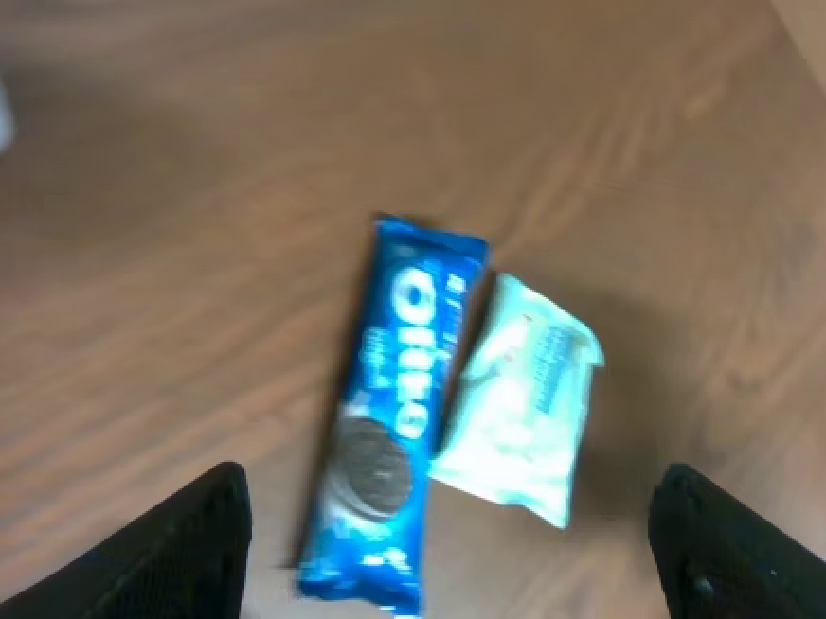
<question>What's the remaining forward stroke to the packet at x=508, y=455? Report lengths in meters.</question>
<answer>0.186</answer>
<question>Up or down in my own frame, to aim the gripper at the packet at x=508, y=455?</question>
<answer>down</answer>
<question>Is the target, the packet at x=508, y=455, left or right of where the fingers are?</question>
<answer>right</answer>
